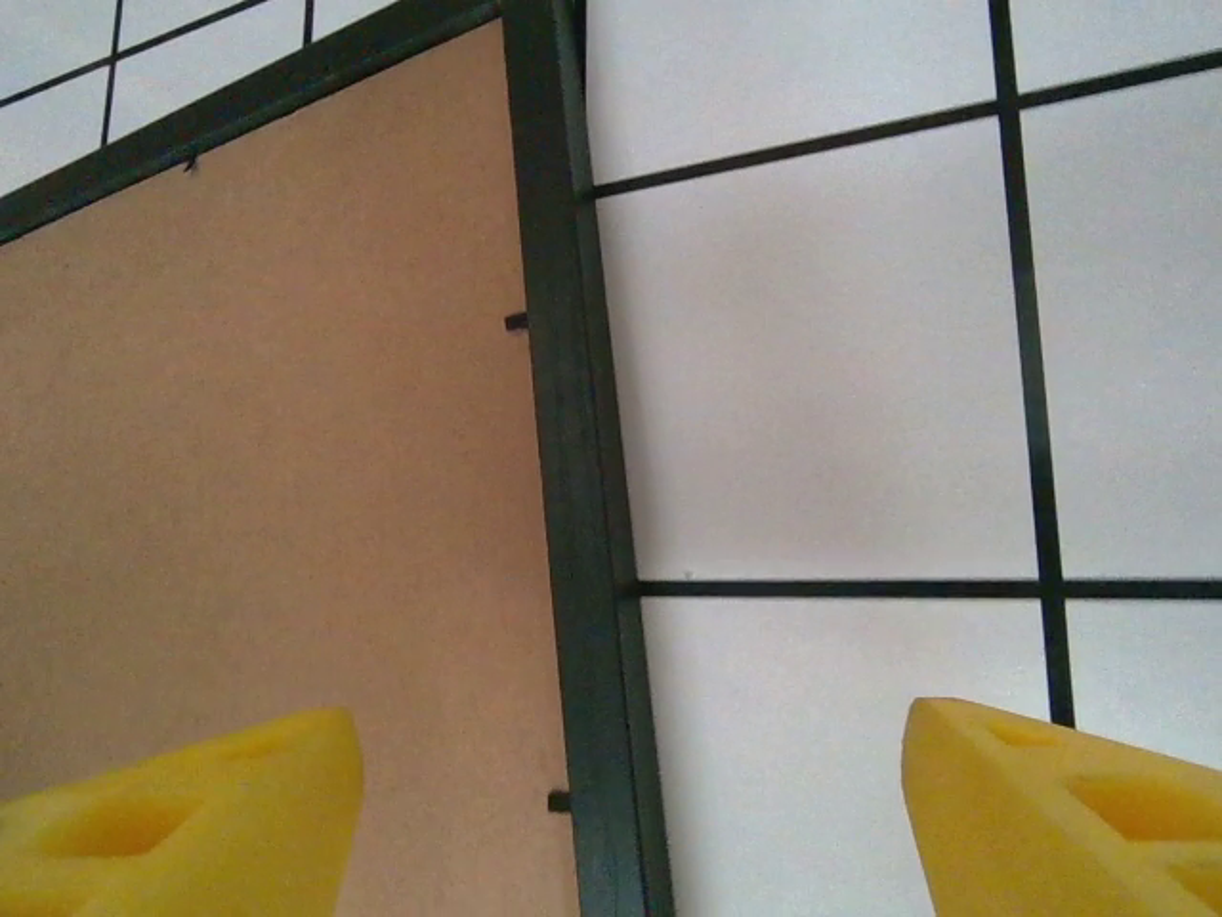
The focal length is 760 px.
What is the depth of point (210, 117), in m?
0.249
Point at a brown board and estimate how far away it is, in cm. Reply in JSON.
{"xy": [273, 505], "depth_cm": 21.9}
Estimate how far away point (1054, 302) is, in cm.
14.7
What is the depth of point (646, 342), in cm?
18.0
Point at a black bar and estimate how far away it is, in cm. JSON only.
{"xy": [600, 640], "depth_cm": 16.5}
